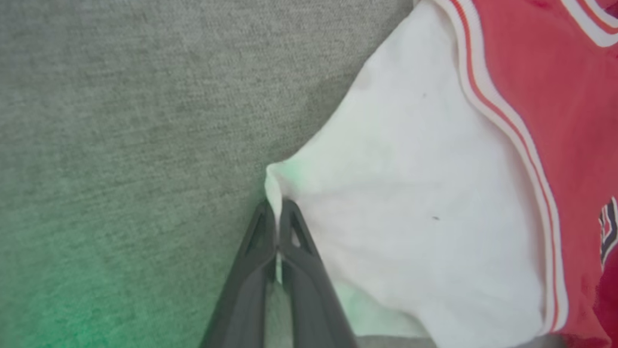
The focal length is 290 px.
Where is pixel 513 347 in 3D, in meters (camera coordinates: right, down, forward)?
(0.100, 0.085, 0.152)

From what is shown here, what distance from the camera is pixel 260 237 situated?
0.256 ft

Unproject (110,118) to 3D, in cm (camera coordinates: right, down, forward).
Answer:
(-5.6, -1.6, 7.7)

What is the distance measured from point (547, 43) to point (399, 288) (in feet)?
0.45

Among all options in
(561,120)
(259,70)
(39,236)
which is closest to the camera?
(39,236)

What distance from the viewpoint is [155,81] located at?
3.22 inches

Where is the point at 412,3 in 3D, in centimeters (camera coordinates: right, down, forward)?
(4.2, -7.0, 12.1)

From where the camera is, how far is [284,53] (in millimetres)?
98

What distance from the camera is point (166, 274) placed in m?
0.08

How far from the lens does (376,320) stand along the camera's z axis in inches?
4.47

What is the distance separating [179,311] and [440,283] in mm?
99

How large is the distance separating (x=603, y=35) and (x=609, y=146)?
62 mm

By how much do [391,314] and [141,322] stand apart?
8.7 centimetres

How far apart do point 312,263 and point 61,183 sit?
69mm

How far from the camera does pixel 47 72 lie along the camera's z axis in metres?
0.07

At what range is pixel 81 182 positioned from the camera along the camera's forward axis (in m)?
0.07

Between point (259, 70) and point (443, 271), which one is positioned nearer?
point (259, 70)

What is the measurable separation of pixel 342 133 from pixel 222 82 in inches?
1.73

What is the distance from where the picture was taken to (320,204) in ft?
0.33

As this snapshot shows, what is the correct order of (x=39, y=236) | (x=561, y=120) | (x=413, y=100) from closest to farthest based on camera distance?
(x=39, y=236) < (x=413, y=100) < (x=561, y=120)

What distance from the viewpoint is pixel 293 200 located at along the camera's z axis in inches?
3.72

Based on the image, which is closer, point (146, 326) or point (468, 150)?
point (146, 326)
